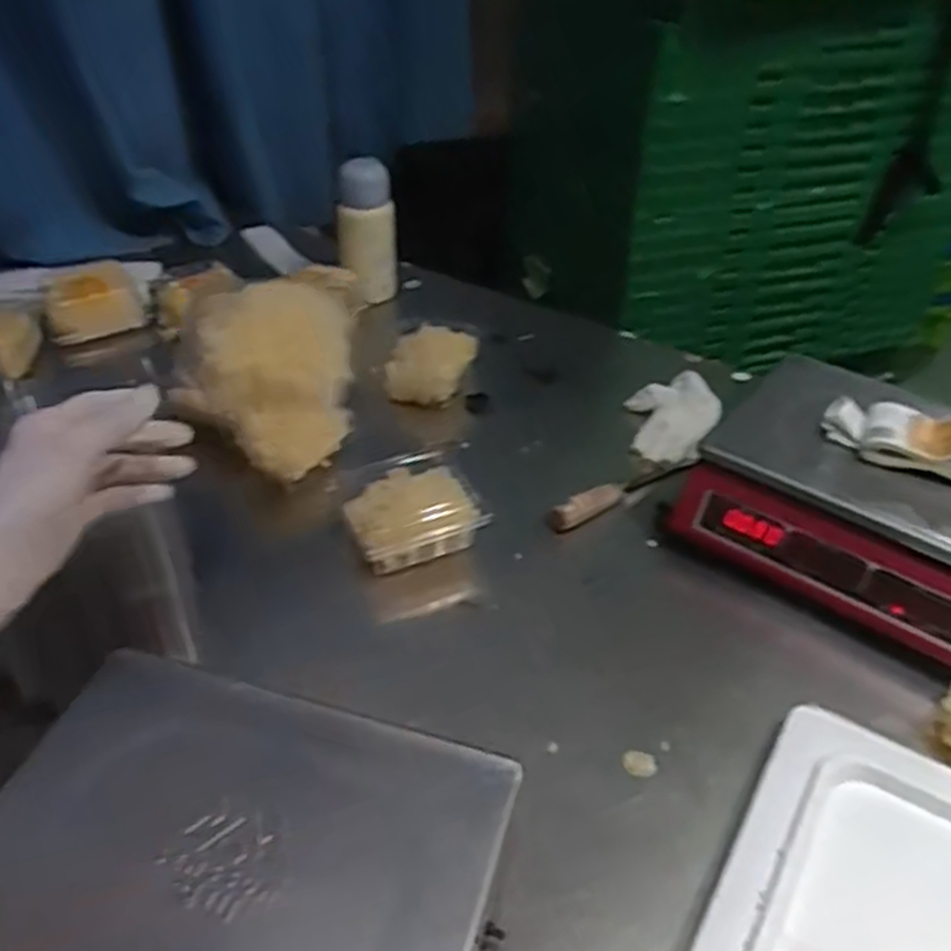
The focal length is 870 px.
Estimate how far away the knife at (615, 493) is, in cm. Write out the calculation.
Edges: (555, 532), (696, 457)
Actual size across the line of sight ≈ 16.4 cm
Size in pixels = √((696 − 555)² + (532 − 457)²) = 160 px
Depth = focal length × actual size / size in pixels = 870 × 16.4 / 160 = 89.2 cm
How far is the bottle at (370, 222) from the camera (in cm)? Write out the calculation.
Edges: (363, 157), (370, 305)
Actual size across the line of sight ≈ 20.4 cm
Size in pixels = √((370 − 363)² + (305 − 157)²) = 148 px
Depth = focal length × actual size / size in pixels = 870 × 20.4 / 148 = 119.9 cm
